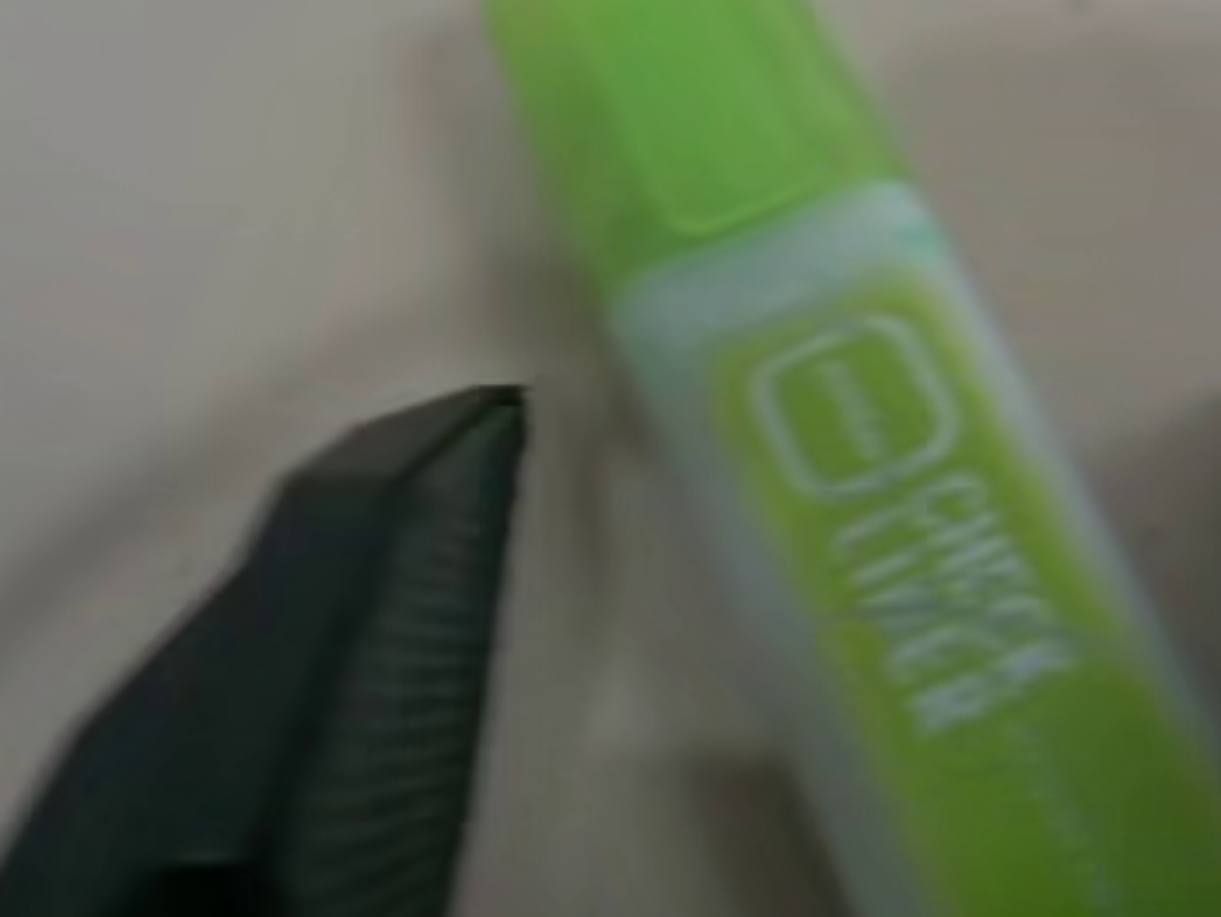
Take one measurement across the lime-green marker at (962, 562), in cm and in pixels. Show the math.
Physical size ≈ 2.1 cm
Edge pixels: (770, 664), (1086, 497)
Size in pixels = sqrt((1086 - 770)^2 + (664 - 497)^2) = 357 px
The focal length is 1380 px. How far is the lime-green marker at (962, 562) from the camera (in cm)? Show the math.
Depth = focal length * physical size / size in pixels = 1380 * 2.1 / 357 = 8.1 cm
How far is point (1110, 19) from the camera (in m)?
0.114
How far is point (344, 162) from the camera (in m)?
0.110
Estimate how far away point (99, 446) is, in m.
0.102
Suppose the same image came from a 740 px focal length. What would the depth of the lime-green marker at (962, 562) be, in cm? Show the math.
Depth = focal length * physical size / size in pixels = 740 * 2.1 / 357 = 4.4 cm
